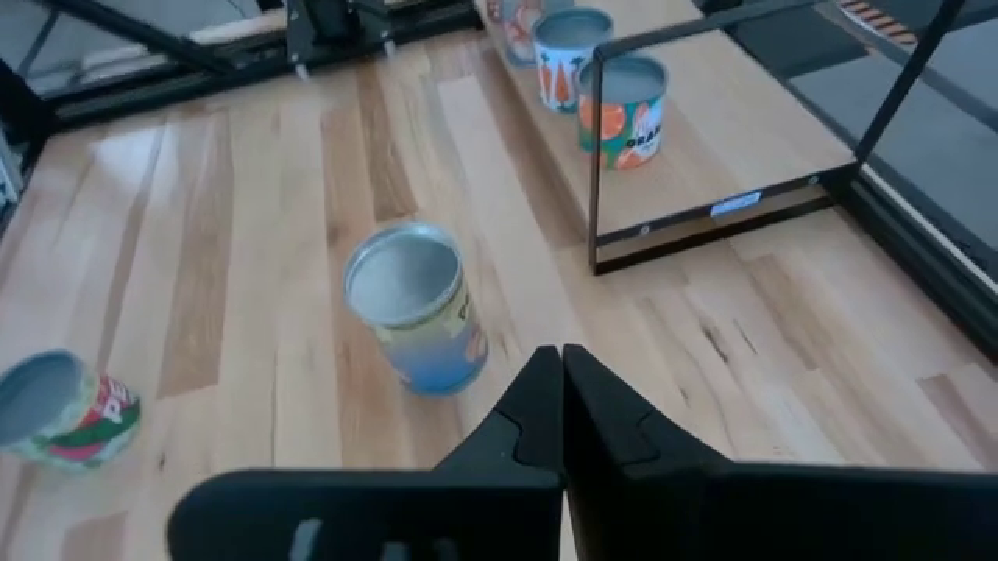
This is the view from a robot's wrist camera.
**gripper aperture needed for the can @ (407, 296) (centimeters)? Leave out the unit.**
5.7

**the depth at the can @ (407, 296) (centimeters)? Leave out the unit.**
27.5

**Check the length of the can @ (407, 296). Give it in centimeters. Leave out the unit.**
11.1

